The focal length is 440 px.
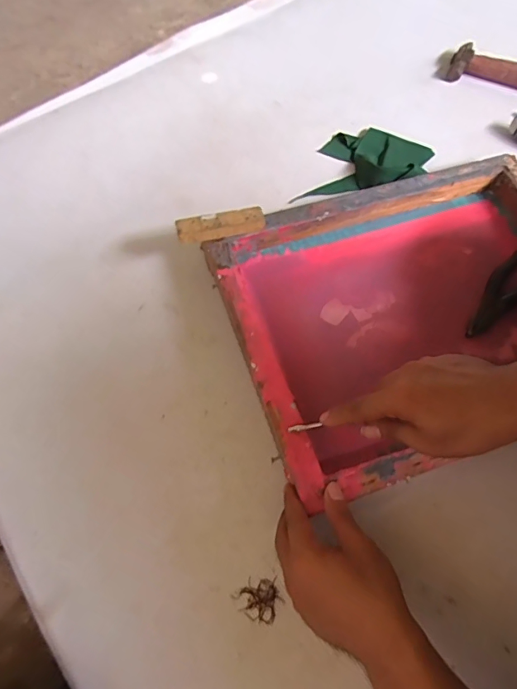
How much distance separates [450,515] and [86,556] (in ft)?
1.233

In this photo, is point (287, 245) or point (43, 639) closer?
point (43, 639)

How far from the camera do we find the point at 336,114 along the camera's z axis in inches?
27.76

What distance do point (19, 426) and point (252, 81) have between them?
0.618 m

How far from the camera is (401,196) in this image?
582 millimetres

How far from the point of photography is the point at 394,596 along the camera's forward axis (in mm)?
343

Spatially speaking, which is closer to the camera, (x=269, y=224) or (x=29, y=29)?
(x=269, y=224)

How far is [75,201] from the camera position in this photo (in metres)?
0.623

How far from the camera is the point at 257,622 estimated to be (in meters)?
0.419

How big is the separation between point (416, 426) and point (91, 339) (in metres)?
0.385

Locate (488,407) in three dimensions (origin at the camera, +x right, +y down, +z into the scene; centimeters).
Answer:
(17.1, 4.7, 33.2)

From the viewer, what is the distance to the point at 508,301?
1.770 ft

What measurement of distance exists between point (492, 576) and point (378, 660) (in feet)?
0.622

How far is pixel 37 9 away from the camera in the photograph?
2.819ft

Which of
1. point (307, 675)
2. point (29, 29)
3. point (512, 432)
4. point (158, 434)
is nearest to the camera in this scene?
point (512, 432)

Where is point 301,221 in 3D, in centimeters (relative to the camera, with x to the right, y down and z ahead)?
(5.4, -15.4, 55.7)

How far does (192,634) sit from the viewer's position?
1.372 feet

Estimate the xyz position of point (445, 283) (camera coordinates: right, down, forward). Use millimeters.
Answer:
(242, -79, 573)

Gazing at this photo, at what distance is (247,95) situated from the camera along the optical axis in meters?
0.708

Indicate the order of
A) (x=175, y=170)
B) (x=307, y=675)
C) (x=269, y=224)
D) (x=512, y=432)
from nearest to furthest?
(x=512, y=432) → (x=307, y=675) → (x=269, y=224) → (x=175, y=170)

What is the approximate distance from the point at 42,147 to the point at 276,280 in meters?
0.410

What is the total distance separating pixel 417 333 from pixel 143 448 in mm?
346

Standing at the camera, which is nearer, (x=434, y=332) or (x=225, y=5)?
(x=434, y=332)
